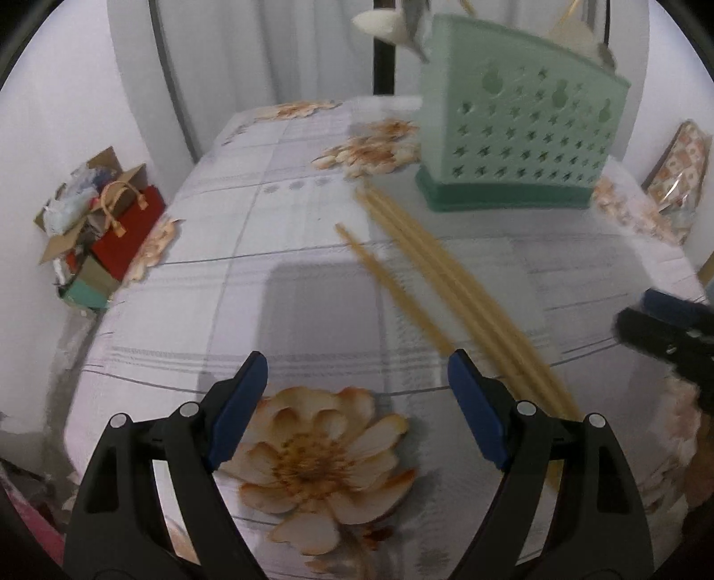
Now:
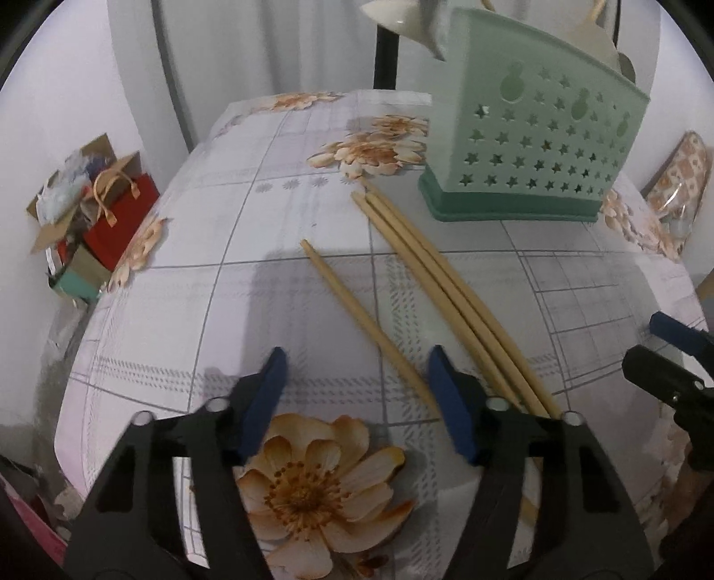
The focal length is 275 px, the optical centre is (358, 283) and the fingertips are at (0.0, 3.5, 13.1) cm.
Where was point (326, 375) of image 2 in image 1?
[332, 350]
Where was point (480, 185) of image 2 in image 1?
[471, 177]
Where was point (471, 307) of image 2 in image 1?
[467, 288]
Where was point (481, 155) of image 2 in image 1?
[469, 148]
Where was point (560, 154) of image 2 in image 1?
[545, 142]
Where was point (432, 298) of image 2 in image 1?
[429, 280]
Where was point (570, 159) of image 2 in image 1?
[555, 147]
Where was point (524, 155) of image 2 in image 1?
[510, 146]
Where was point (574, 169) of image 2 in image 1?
[561, 157]
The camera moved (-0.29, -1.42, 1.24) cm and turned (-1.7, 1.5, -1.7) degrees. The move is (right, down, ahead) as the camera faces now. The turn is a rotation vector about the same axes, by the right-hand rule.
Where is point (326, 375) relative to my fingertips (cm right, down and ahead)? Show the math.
In image 1: (332, 350)
Lens distortion: too large to triangulate
Estimated depth ≈ 12.5 cm
Right of the camera ≈ -1.5 cm
Down from the camera ≈ 4.4 cm
Offset = (right, down, depth) − fingertips = (-1.5, 4.4, 12.5) − (0.0, 3.5, 13.1) = (-1.5, 0.9, -0.6) cm
Is that point where the fingertips would close? yes
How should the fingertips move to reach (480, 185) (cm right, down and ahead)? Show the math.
In image 1: (471, 177)
Lens distortion: large, but it has little effect on this depth
Without the rotation = (471, 177) rotated by (1.7, -1.5, 1.7) degrees = (467, 172)
Parallax in x = 467 − 480 = -13 px
Pixels from centre = 467 − 358 = 109 px
Depth = (focal length × move right − pixels from centre × move ahead) ÷ parallax = (275 × (-0.29) − 109 × 1.24) ÷ (-13) = (-79.75 − 135.16) ÷ (-13) = -214.91 ÷ (-13) = 16.5 cm
Right of the camera ≈ 8.3 cm
Down from the camera ≈ -6.7 cm
Offset = (right, down, depth) − fingertips = (8.3, -6.7, 16.5) − (0.0, 3.5, 13.1) = (8.3, -10.2, 3.4) cm
Is that point where the fingertips would close? no
